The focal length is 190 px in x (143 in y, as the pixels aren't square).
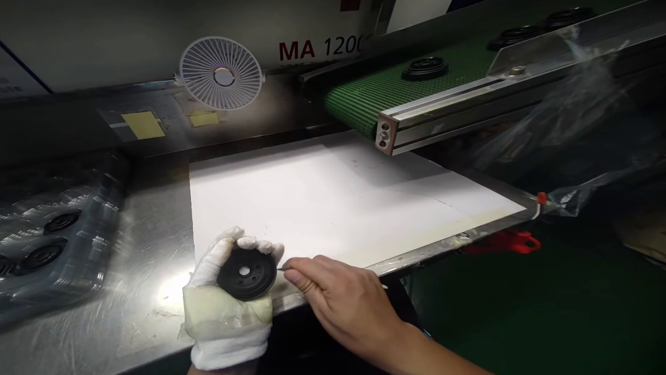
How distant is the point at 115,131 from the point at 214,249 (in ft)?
1.738

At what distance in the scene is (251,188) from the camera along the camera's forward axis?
39.8 cm

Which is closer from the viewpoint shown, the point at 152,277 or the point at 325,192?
the point at 152,277

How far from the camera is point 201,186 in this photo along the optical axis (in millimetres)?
384

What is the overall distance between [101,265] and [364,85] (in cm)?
58.6

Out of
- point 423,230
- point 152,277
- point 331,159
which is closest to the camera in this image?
point 152,277

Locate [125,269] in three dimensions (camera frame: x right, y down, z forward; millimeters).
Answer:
(-315, 169, 230)

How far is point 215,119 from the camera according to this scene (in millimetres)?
473

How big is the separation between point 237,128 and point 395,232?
538 millimetres

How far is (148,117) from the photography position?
0.376m

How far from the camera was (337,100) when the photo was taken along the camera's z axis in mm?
374

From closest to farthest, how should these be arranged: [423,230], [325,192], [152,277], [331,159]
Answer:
[152,277] → [423,230] → [325,192] → [331,159]

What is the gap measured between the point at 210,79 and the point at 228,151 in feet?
1.103

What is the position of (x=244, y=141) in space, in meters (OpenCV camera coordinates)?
(-0.293, -0.203, 0.595)

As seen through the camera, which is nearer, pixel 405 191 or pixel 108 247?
pixel 108 247

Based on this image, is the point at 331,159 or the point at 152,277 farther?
the point at 331,159

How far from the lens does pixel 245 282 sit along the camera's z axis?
19.4 cm

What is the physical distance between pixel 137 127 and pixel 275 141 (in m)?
0.386

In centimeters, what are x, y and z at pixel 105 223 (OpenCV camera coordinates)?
(-40.3, 8.9, 25.7)

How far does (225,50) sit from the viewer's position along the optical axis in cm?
28.4

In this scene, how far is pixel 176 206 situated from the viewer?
33.2 centimetres

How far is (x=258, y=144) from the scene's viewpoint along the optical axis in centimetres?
61.4

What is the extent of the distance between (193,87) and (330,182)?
0.362m
